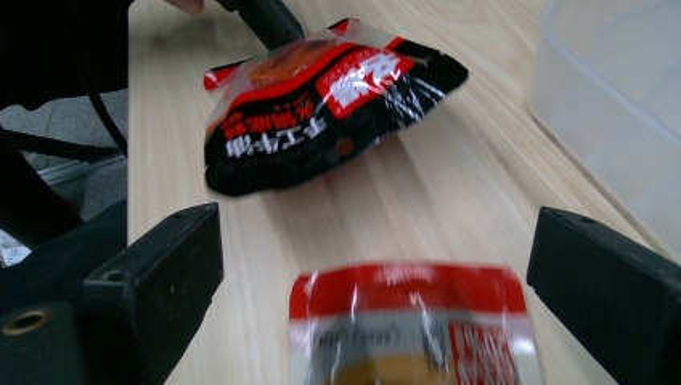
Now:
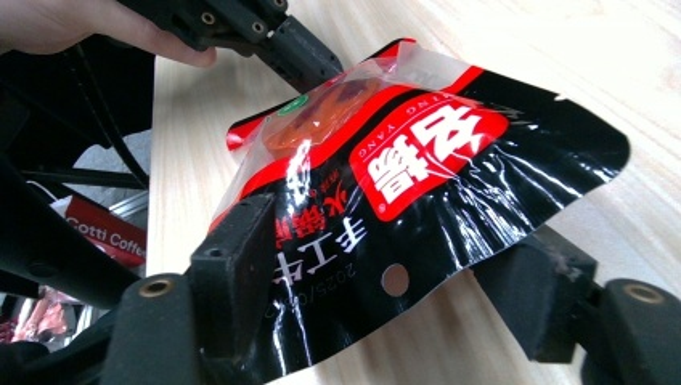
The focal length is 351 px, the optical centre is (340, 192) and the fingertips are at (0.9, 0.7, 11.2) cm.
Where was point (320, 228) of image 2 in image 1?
[292, 124]
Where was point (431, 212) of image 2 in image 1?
[370, 110]
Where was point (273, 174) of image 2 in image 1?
[256, 94]
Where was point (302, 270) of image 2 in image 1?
[278, 144]
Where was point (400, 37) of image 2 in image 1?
[349, 17]
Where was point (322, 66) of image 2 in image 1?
[288, 29]
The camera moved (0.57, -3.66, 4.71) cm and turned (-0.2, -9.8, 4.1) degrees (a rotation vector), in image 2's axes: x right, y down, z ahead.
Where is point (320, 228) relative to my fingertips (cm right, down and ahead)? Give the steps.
In image 1: (292, 124)
Lens distortion: small
Corrected for the turn = (292, 124) rotated by (0.2, 9.8, -4.1) degrees = (348, 125)
Shift in y = 125 − 228 = -103 px
Pixels from centre = 125 − 192 = -67 px
Depth = (focal length × move down − pixels from centre × move ahead) ÷ shift = (351 × (-3.66) − (-67) × 4.71) ÷ (-103) = (-1284.66 − (-315.57)) ÷ (-103) = -969.09 ÷ (-103) = 9.4 cm
Right of the camera = (x − centre x) × depth ÷ focal length = (320 − 340) × 9.4 ÷ 351 = -0.5 cm
Down from the camera = (y − centre y) × depth ÷ focal length = (228 − 192) × 9.4 ÷ 351 = 1.0 cm
From the fingertips = (right, down, depth) − fingertips = (-0.5, 1.0, 9.4) − (0.9, 0.7, 11.2) = (-1.4, 0.3, -1.8) cm
Between the fingers? yes
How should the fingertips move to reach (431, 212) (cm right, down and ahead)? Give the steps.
In image 1: (370, 110)
Lens distortion: small
Corrected for the turn = (370, 110) rotated by (0.2, 9.8, -4.1) degrees = (426, 102)
Shift in y = 102 − 212 = -110 px
Pixels from centre = 102 − 192 = -90 px
Depth = (focal length × move down − pixels from centre × move ahead) ÷ shift = (351 × (-3.66) − (-90) × 4.71) ÷ (-110) = (-1284.66 − (-423.9)) ÷ (-110) = -860.76 ÷ (-110) = 7.8 cm
Right of the camera = (x − centre x) × depth ÷ focal length = (431 − 340) × 7.8 ÷ 351 = 2.0 cm
Down from the camera = (y − centre y) × depth ÷ focal length = (212 − 192) × 7.8 ÷ 351 = 0.4 cm
From the fingertips = (right, down, depth) − fingertips = (2.0, 0.4, 7.8) − (0.9, 0.7, 11.2) = (1.1, -0.3, -3.4) cm
Between the fingers? maybe
